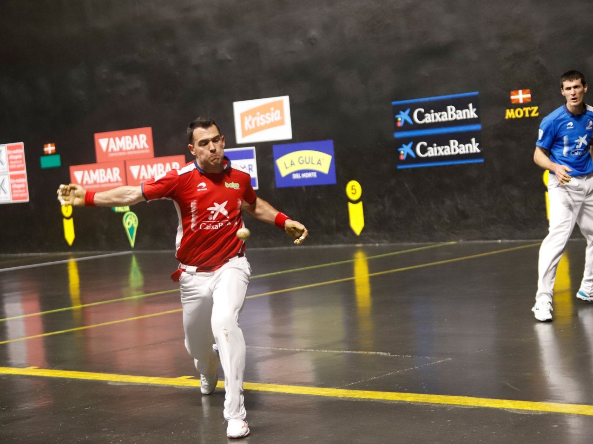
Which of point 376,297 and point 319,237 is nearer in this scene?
point 376,297

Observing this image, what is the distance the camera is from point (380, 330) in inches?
321

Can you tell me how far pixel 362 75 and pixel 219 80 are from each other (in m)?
3.02

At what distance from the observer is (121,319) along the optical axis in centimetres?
993

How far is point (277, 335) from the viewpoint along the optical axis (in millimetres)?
8241

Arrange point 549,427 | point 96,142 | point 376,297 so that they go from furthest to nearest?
point 96,142
point 376,297
point 549,427

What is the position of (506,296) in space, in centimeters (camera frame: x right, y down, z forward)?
(210, 75, 945)

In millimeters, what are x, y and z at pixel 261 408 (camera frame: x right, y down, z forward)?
(-214, 1136, 5756)

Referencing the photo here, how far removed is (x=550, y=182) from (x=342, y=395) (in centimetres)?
338

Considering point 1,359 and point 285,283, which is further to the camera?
point 285,283

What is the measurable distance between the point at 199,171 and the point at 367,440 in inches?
79.0

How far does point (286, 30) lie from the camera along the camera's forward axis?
55.4ft

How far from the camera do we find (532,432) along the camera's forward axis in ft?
15.6

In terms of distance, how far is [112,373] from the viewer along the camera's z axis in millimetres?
7179

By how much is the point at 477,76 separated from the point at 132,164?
24.8 ft

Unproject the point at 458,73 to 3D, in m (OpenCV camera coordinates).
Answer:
(2.63, -2.42, 15.35)

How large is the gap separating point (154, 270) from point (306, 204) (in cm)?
347

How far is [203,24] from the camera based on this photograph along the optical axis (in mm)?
17844

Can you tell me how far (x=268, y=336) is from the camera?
823 cm

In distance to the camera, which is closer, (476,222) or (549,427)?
(549,427)

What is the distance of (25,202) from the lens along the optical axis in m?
21.2

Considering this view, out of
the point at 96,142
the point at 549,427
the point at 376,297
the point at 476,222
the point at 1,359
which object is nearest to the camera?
the point at 549,427

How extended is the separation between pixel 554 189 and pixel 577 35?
6.88 metres
